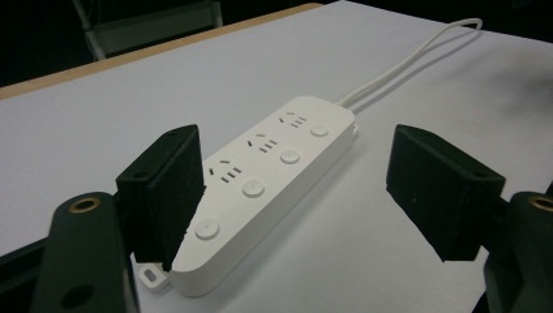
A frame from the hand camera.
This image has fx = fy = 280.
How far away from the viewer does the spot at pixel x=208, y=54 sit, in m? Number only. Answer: 0.473
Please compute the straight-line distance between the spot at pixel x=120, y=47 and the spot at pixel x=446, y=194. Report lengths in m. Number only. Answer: 1.876
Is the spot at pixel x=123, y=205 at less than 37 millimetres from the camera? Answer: no
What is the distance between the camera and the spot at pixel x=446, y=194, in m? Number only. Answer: 0.079
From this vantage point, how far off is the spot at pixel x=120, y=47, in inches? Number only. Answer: 62.5
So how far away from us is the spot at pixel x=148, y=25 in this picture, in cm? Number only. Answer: 162.0
